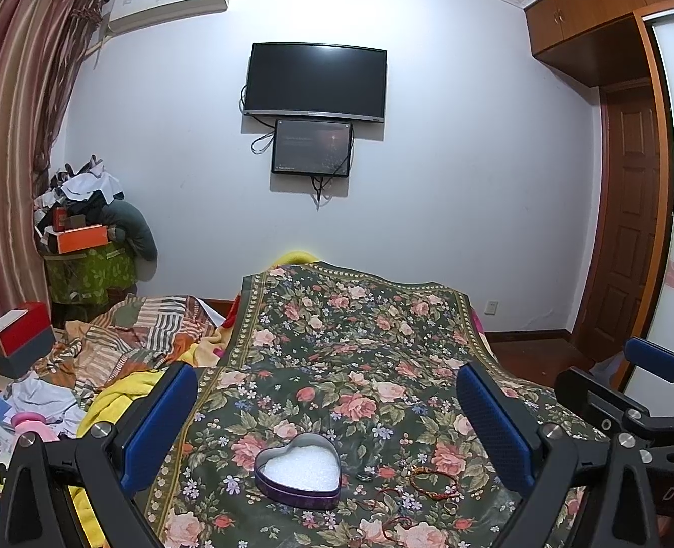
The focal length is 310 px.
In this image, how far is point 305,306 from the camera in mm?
859

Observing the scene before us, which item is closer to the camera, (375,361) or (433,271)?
(375,361)

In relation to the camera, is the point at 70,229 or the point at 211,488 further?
the point at 70,229

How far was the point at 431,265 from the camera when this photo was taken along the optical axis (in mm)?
1774

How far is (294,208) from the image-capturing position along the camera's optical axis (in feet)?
5.34

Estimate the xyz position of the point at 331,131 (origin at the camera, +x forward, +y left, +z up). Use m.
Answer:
(1.457, 0.023, 0.722)

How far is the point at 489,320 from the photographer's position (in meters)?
1.92

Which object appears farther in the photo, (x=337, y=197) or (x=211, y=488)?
(x=337, y=197)

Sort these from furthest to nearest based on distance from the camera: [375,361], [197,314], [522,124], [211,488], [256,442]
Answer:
[522,124], [197,314], [375,361], [256,442], [211,488]

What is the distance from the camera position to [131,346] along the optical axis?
2.642ft

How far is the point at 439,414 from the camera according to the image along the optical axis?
1.365 ft

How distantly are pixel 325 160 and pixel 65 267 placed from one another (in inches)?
58.39

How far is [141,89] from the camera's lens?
1.34 metres

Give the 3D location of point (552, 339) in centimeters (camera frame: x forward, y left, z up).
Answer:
(197.4, -170.2, -50.8)

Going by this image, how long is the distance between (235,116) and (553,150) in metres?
2.04

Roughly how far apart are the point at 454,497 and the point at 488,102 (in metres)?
1.97

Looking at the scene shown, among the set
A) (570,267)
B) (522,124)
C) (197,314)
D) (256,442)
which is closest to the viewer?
(256,442)

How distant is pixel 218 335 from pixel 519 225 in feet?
6.06

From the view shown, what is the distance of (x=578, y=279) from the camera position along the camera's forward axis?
188.6 cm

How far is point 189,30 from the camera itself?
1.28 metres

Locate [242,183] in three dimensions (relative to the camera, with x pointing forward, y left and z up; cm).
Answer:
(156.6, 50.8, 49.0)

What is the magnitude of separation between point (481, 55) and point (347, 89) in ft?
3.13

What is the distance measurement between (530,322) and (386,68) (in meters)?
1.96
